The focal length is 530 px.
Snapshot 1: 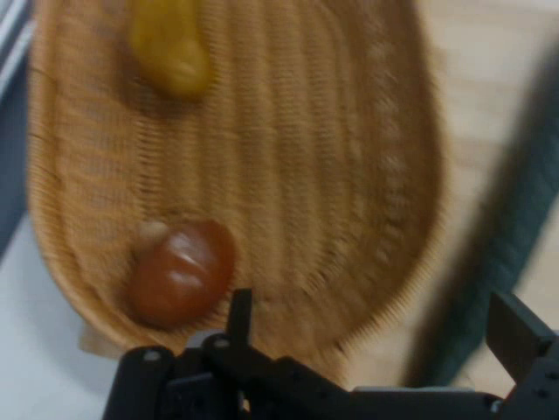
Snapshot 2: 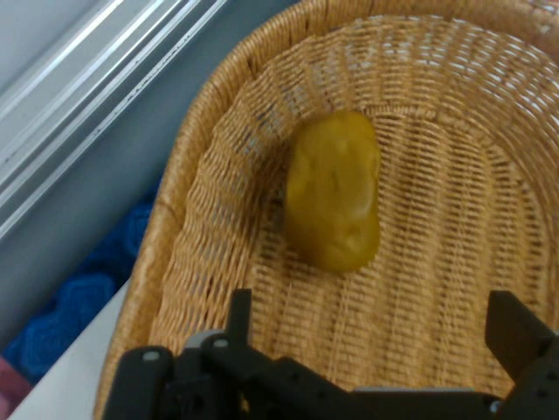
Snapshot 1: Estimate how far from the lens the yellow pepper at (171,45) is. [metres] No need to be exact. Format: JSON {"estimate_m": 0.37}
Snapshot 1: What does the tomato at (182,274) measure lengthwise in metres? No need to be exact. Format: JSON {"estimate_m": 0.08}
